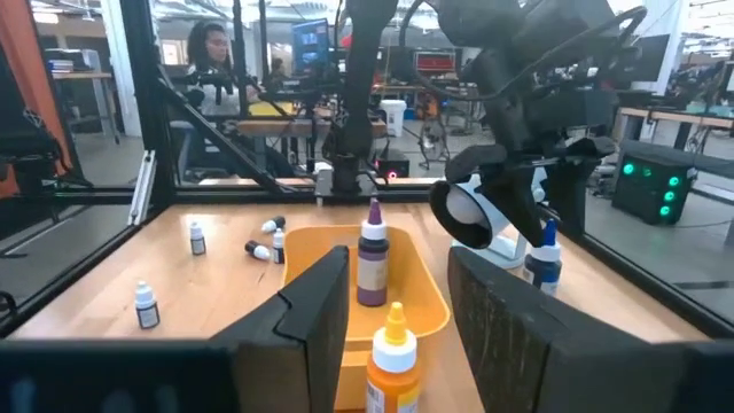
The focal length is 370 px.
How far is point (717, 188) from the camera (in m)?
3.740
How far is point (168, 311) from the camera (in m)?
0.407
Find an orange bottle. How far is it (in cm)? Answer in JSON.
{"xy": [393, 373], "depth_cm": 22.3}
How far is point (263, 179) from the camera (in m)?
0.770
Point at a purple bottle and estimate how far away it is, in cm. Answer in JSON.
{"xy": [373, 246], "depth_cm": 39.9}
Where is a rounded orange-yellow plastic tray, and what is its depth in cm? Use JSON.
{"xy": [312, 241], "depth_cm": 43.8}
